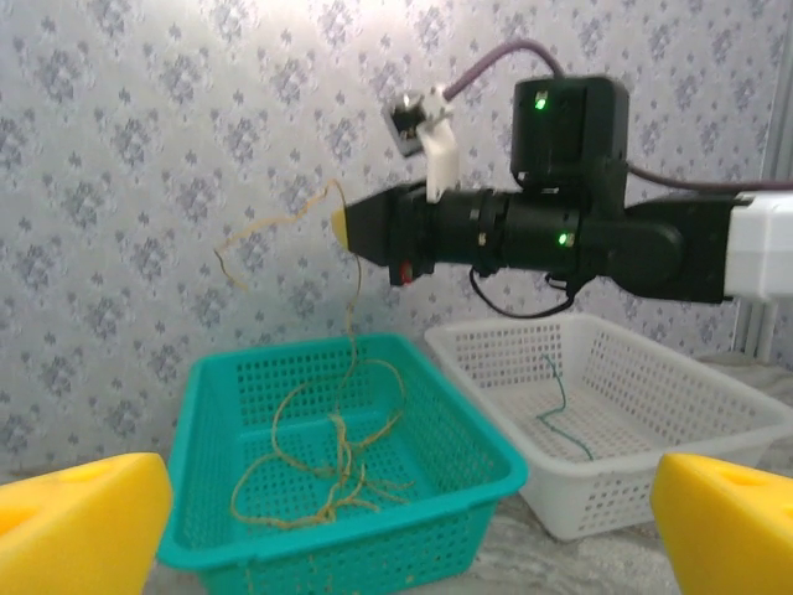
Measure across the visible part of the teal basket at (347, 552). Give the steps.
Physical size ≈ 27.6 cm
Opposite edges: (170, 460), (523, 460)
Size in pixels = 523 − 170 = 353 px
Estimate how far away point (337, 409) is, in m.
0.64
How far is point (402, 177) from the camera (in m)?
0.62
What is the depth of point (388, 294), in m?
0.66
